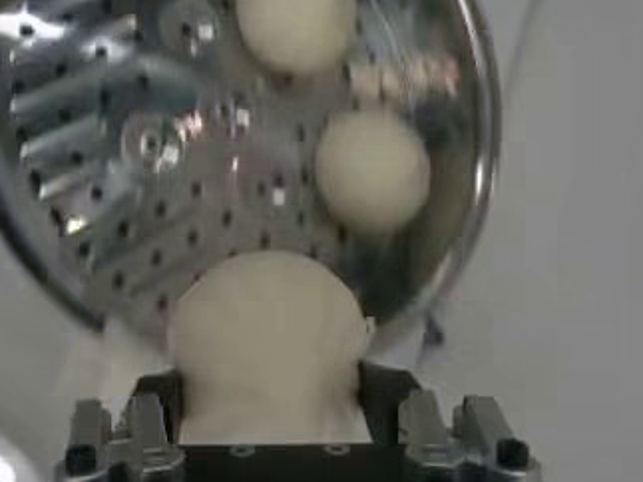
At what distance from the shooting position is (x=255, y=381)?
0.22 meters

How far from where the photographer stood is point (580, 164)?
616 mm

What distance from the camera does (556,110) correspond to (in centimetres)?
67.0

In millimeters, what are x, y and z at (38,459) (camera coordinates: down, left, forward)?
(156, 202, 448)

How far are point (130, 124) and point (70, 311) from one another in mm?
107

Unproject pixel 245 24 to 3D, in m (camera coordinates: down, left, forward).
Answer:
(-0.126, 0.045, 0.377)

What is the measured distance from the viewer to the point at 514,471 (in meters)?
0.16

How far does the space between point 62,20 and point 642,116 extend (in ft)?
1.57

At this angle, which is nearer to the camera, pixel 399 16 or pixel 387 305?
pixel 387 305

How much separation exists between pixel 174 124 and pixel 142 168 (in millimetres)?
32

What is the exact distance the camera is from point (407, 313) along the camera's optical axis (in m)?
0.36

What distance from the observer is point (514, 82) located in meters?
0.73

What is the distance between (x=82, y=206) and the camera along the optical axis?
0.34 m

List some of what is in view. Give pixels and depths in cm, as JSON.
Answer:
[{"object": "steamer", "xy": [98, 154], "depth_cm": 34.2}]

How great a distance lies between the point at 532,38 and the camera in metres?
0.74

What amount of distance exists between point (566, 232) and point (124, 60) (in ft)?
1.36

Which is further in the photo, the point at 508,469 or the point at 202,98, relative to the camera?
the point at 202,98

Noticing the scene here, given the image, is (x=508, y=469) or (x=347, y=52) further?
(x=347, y=52)
